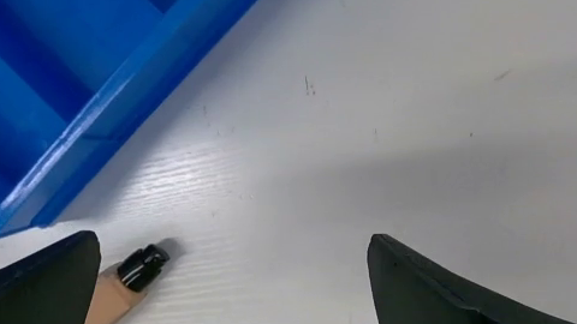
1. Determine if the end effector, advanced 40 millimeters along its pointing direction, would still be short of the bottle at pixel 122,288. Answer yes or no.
Yes
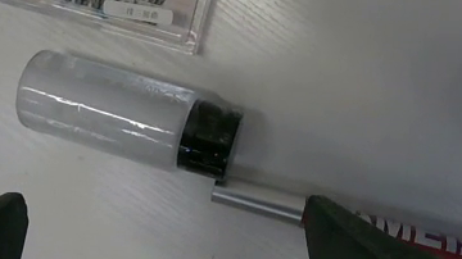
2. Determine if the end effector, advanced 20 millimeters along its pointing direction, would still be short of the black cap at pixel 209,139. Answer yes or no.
Yes
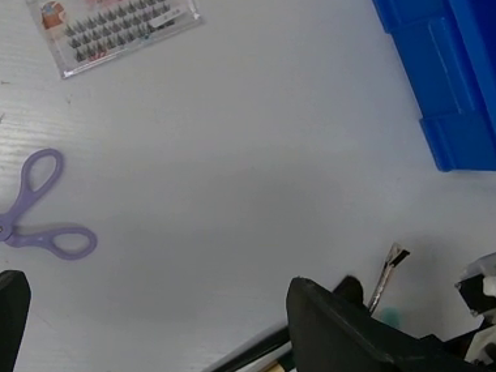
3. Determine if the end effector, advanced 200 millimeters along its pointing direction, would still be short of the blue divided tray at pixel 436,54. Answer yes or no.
Yes
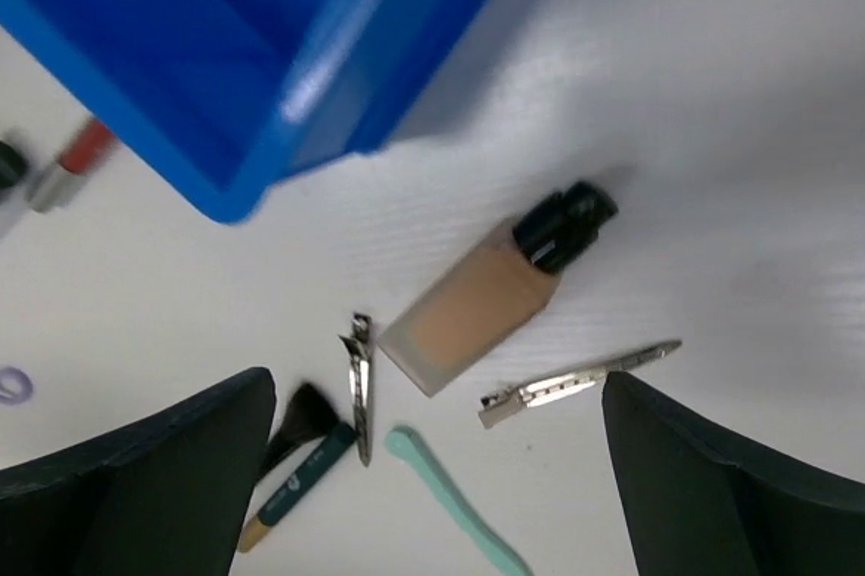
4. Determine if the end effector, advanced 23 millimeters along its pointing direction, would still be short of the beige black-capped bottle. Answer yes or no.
Yes
